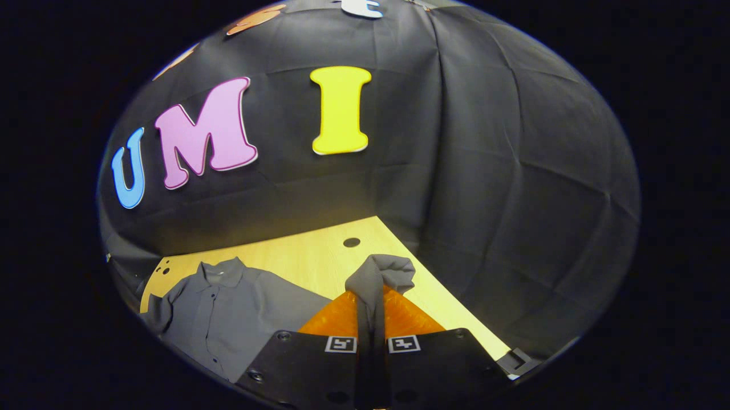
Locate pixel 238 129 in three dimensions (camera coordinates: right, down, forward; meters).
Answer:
(-0.335, -0.241, 0.351)

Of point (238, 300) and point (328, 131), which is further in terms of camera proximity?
point (328, 131)

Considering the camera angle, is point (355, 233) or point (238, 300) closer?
point (238, 300)

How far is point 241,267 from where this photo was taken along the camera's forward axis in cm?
44.7

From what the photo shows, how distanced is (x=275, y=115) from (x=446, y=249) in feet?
2.350

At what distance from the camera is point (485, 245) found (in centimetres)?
47.2

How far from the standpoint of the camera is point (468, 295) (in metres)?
0.543

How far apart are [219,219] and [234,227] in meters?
0.068

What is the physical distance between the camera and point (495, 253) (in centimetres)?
44.6

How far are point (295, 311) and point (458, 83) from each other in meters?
0.869

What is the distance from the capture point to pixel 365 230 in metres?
0.619

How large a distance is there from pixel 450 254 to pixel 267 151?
2.265 feet

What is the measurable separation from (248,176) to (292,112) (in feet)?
0.783

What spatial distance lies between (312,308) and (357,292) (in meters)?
0.282

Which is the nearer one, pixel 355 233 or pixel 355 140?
pixel 355 140

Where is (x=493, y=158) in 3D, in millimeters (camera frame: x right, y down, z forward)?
(361, -167, 408)

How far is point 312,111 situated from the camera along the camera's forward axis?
16.18 inches

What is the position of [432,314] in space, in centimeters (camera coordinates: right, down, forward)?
(12.9, 23.1, 28.6)

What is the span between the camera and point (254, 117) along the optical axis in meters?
0.356

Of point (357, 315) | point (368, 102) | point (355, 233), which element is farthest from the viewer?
point (355, 233)

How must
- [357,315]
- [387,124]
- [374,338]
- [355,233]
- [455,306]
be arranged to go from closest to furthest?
[374,338], [357,315], [455,306], [387,124], [355,233]

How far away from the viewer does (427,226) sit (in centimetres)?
66.4

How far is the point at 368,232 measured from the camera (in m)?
0.606
